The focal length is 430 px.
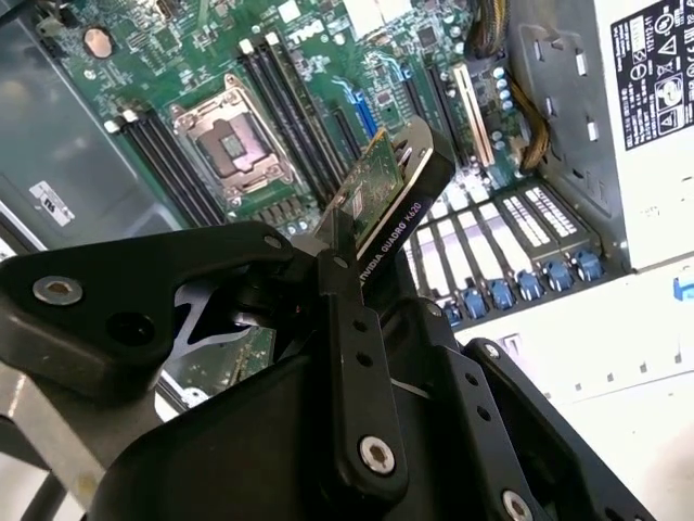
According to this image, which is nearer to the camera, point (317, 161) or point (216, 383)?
point (216, 383)

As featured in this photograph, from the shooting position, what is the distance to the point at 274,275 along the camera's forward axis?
0.350 feet

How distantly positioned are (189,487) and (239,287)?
55 millimetres

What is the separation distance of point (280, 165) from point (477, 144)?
0.171 m

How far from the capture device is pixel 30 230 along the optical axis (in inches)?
10.11

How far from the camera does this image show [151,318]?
70 mm

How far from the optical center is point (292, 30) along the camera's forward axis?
328 millimetres

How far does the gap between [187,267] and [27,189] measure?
260 mm

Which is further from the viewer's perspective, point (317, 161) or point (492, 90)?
point (317, 161)

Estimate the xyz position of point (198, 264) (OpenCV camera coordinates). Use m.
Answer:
(-0.031, 0.001, 0.091)

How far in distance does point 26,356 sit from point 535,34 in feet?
1.026

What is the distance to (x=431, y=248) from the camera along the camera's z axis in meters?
0.376

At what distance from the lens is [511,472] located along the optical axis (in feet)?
0.226

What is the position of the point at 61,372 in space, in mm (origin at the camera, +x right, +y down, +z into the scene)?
(-41, 16, 61)

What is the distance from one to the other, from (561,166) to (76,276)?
13.27 inches

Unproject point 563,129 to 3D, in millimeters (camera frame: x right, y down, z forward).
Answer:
(149, -89, 291)

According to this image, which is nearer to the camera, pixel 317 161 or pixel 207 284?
pixel 207 284

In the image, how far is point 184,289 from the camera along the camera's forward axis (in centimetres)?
8.7

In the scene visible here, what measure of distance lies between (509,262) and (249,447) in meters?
0.288

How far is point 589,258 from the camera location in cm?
29.0

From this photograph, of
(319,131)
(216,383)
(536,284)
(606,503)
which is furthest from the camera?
(319,131)

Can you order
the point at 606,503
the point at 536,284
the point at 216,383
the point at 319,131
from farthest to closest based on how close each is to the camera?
the point at 319,131, the point at 216,383, the point at 536,284, the point at 606,503

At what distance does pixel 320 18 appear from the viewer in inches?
12.74
